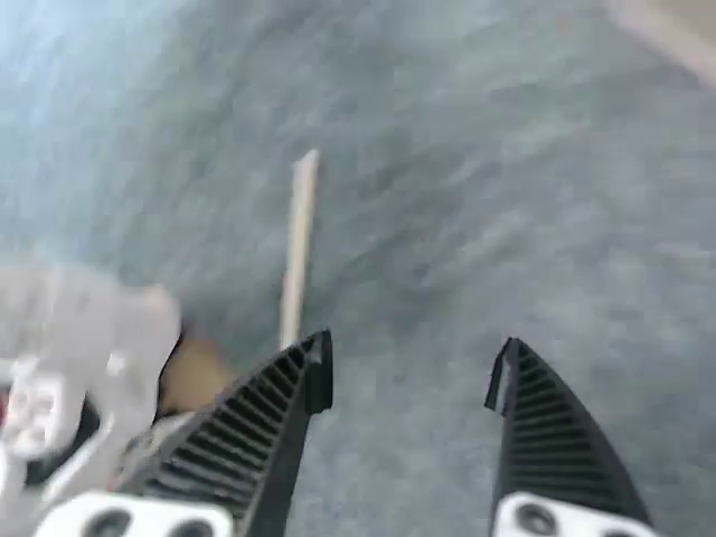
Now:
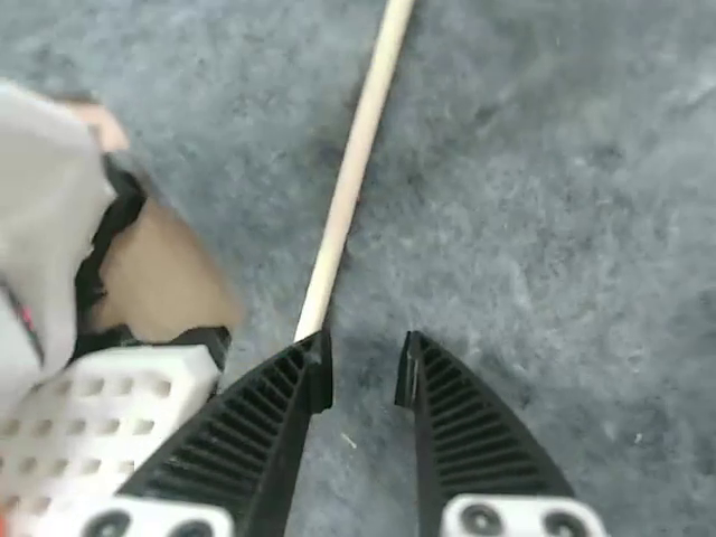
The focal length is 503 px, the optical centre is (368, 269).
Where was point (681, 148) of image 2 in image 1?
[448, 265]
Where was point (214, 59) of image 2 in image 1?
[211, 267]
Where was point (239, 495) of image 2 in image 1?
on the gripper
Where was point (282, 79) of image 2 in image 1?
[247, 270]
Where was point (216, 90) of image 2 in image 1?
[214, 282]
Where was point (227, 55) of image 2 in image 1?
[218, 264]
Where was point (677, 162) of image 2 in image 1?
[448, 273]
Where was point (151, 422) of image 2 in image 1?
hidden
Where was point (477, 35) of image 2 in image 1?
[340, 231]
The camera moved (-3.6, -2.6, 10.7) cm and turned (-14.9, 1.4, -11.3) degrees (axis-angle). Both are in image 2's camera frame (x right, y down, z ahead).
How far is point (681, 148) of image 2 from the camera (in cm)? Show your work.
Match in image 1: (448, 265)
Lens distortion: small
With the camera's turn undone = (448, 265) rotated by (14.9, -1.4, 11.3) degrees = (450, 147)
Disparity in x = 450 − 681 = -231 px
Pixels from centre = 450 − 368 = 82 px
Depth = (focal length × move right − pixels from centre × move ahead) ÷ disparity = (503 × (-3.6) − 82 × 10.7) ÷ (-231) = (-1810.8 − 877.4) ÷ (-231) = -2688.2 ÷ (-231) = 11.6 cm
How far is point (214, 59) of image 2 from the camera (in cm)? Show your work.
Match in image 1: (211, 267)
Lens distortion: small
With the camera's turn undone = (211, 267) rotated by (14.9, -1.4, 11.3) degrees = (207, 99)
Disparity in y = 99 − 59 = 40 px
Pixels from centre = 99 − 269 = -170 px
Depth = (focal length × move down − pixels from centre × move ahead) ÷ disparity = (503 × (-2.6) − (-170) × 10.7) ÷ 40 = (-1307.8 − (-1819)) ÷ 40 = 511.2 ÷ 40 = 12.8 cm
